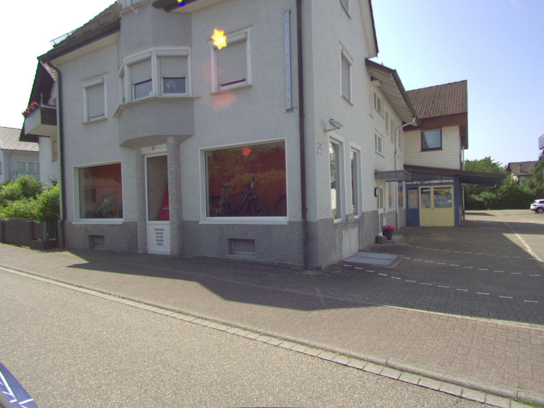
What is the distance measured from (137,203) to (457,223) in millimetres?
17556

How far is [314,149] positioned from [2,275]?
8038mm

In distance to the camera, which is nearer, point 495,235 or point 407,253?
point 407,253

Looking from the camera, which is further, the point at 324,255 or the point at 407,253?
the point at 407,253

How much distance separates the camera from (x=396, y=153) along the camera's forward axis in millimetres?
17600

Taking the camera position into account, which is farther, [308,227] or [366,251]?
[366,251]

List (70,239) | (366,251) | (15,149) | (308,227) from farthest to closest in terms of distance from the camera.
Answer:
1. (15,149)
2. (70,239)
3. (366,251)
4. (308,227)

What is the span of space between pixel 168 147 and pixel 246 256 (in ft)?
11.7

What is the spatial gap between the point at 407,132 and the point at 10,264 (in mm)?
19728

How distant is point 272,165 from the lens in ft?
32.5

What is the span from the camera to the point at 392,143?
16.7 m

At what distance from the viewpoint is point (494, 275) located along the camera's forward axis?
24.6 ft

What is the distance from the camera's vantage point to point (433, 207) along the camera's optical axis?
2016 cm

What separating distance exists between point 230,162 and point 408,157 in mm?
14309

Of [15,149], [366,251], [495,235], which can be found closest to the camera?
[366,251]

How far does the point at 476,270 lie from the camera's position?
8.13m

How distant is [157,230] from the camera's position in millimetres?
9549

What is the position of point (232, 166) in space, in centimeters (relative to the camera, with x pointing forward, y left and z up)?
(1012, 118, 110)

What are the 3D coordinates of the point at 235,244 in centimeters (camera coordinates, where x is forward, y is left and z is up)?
(857, 92, -99)

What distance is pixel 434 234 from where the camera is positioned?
17314mm

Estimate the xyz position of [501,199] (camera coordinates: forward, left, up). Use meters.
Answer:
(54.75, -36.74, 0.71)

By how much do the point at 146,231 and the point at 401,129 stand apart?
13.6 meters

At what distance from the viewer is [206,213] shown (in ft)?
29.7
